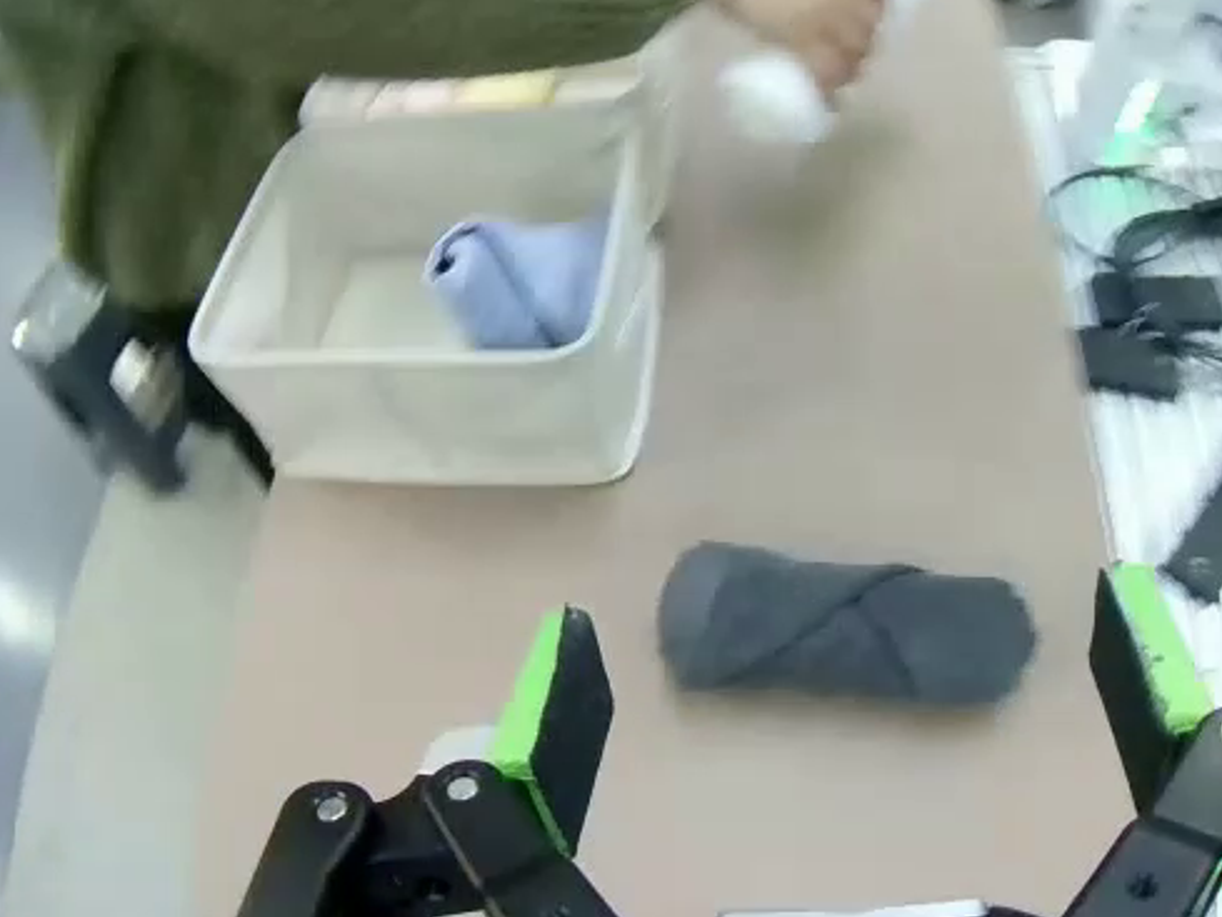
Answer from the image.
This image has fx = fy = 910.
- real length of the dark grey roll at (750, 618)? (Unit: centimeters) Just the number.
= 20.6
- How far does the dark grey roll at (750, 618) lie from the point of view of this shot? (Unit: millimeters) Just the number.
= 471
